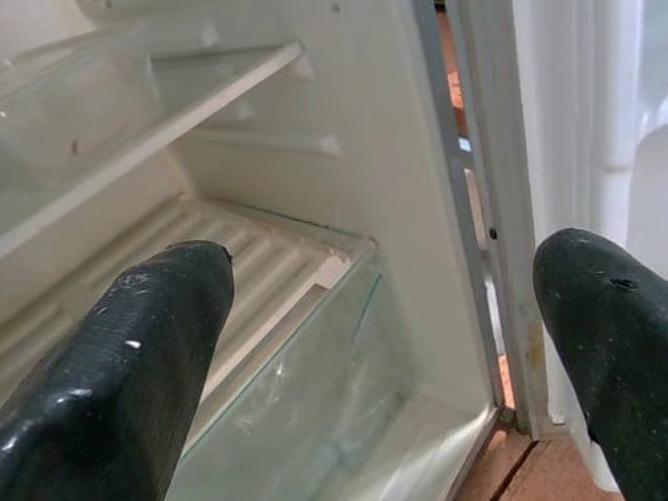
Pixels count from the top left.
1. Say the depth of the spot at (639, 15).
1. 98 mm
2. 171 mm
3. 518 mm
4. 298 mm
2
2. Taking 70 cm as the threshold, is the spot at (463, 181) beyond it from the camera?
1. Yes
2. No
2
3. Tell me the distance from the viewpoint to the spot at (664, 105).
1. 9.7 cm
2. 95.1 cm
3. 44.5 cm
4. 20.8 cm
4
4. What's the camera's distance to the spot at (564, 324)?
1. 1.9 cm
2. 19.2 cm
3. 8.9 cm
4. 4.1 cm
3
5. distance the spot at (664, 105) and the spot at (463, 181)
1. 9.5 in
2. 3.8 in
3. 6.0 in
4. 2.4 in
3
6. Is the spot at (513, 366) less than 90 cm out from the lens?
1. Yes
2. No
1
